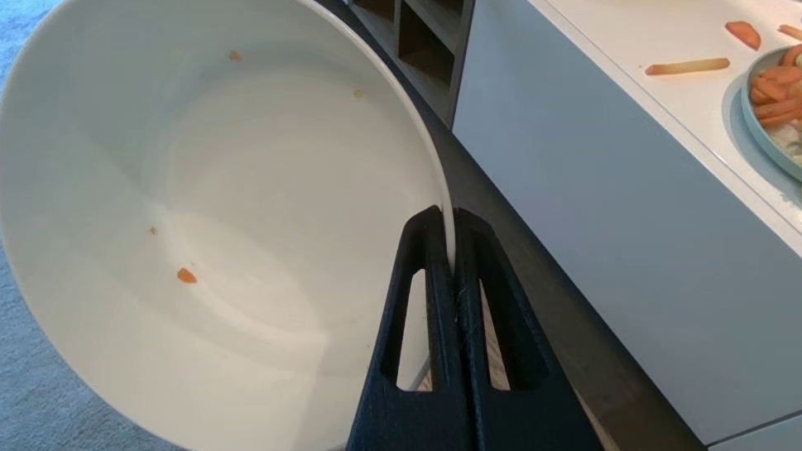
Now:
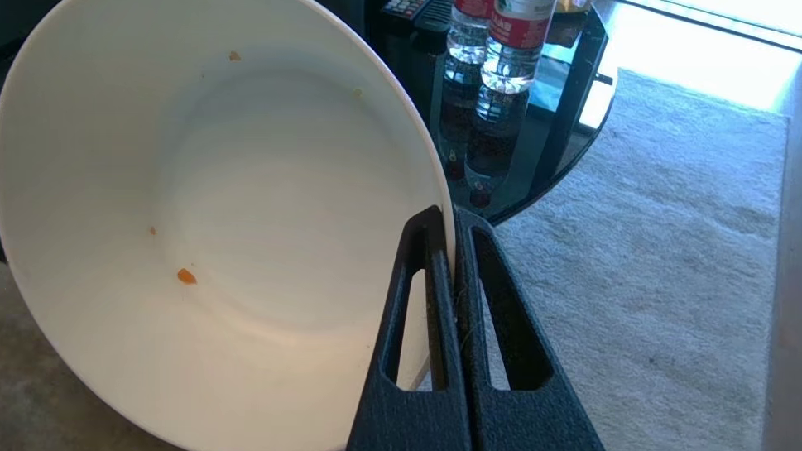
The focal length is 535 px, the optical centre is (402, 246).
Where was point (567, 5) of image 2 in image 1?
out of view
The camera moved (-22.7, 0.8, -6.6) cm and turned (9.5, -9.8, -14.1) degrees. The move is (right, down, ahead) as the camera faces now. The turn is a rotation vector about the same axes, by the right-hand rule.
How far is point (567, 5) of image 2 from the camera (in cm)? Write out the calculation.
Same point in image 1: out of view, so can't triangulate
Depth ≈ 75.5 cm
